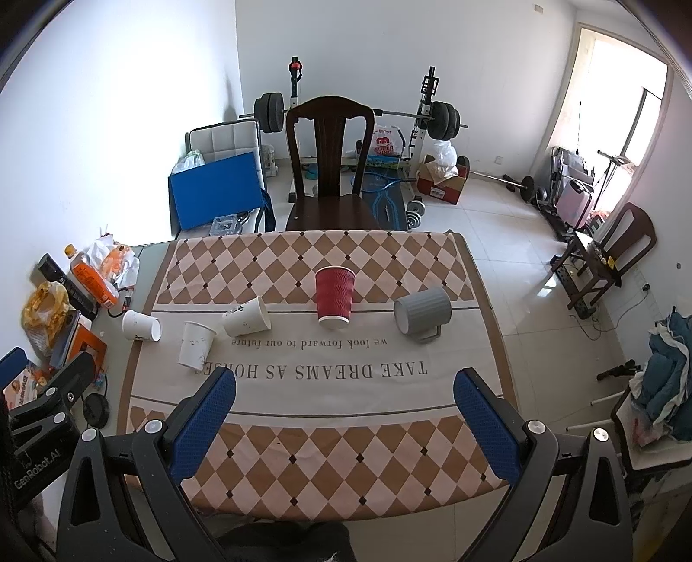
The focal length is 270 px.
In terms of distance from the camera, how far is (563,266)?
1762mm

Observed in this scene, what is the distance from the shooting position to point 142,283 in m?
0.622

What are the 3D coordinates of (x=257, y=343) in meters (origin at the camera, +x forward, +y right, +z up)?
(0.547, -0.185, -0.108)

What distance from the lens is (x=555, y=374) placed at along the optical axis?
122.7cm

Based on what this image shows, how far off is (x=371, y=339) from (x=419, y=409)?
0.181m

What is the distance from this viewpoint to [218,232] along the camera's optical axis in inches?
44.27

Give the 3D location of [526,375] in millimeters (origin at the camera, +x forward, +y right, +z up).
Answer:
(1237, 1061, -476)

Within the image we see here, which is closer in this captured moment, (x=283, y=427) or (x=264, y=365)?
(x=283, y=427)

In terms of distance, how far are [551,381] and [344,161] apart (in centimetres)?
229.5

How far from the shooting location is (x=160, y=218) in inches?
39.02

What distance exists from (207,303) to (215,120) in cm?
154.9

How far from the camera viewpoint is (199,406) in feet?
0.274

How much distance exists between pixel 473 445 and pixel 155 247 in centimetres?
102.0

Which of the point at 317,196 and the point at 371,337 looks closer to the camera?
the point at 371,337

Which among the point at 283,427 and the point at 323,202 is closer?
the point at 283,427

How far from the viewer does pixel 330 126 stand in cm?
111.1

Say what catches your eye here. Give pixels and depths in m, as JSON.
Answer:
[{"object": "red ribbed paper cup", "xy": [334, 295], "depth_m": 0.541}, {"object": "grey mug", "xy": [422, 311], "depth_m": 0.521}]

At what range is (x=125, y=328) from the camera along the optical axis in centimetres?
47.0
